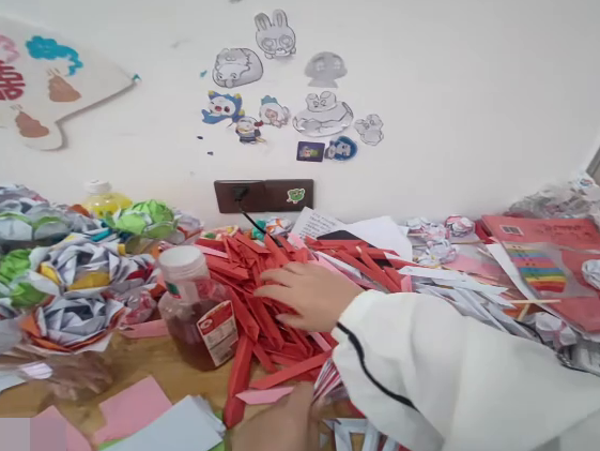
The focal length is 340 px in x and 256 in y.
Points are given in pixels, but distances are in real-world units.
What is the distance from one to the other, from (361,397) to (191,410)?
173 mm

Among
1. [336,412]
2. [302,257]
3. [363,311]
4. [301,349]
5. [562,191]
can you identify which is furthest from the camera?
[562,191]

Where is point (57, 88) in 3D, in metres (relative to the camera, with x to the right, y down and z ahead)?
(-0.329, -0.250, 0.480)

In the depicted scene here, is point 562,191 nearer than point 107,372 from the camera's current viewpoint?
No

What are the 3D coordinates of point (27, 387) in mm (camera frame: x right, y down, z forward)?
(-293, 231, 428)

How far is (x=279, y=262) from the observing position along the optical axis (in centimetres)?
49.5

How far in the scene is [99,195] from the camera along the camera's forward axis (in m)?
0.530

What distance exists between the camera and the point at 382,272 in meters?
0.482

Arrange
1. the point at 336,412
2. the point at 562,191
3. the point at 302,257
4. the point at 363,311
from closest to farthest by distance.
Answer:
the point at 363,311 < the point at 336,412 < the point at 302,257 < the point at 562,191

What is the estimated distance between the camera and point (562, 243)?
561 mm

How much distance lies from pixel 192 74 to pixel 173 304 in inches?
15.63

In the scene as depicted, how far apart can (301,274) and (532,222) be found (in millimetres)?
485

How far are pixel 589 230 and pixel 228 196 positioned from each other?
26.30 inches

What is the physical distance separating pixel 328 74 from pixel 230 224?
15.03 inches

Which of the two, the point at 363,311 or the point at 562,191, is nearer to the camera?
the point at 363,311

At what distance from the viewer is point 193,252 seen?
0.339 meters

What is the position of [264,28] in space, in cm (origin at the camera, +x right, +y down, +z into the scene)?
(-4.7, -34.3, 42.3)

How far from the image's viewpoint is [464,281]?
472 millimetres

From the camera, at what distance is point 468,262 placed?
0.566m

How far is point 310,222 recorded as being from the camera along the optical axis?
604 millimetres

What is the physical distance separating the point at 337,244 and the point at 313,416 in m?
0.291

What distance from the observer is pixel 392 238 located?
574 mm

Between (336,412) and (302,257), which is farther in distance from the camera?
(302,257)
